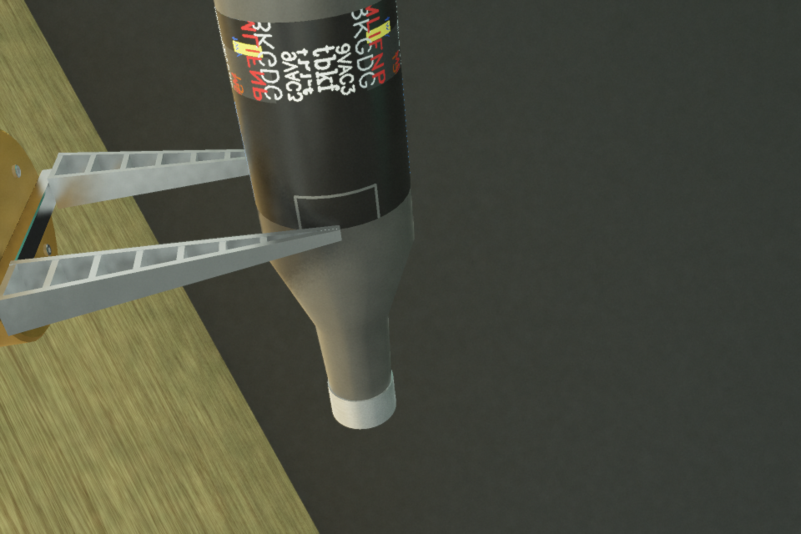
Say the depth of the bottle near x=329, y=172.
The depth is 28 cm.
Tell me the distance from the viewpoint to point x=550, y=455.
Roughly 133 cm.
Checking: how far is point x=550, y=455 from the bottle near x=329, y=172?
The distance is about 114 cm.
